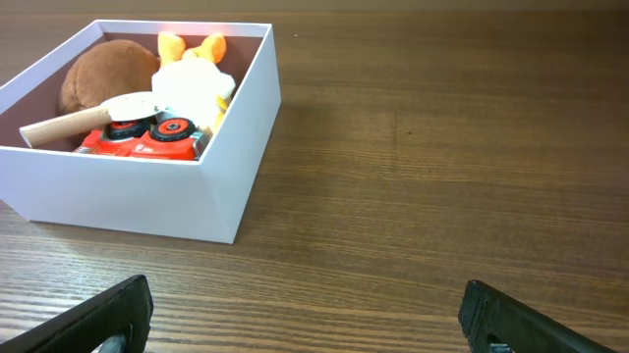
What horizontal-and-vertical displacement aligns the gripper with the pale stick near (69,125) (cm)?
Answer: 19.2cm to the left and 0.4cm up.
Along the tool's pointing axis, how far past the tip is the pale stick near (69,125) (cm)?
Answer: 16.9cm.
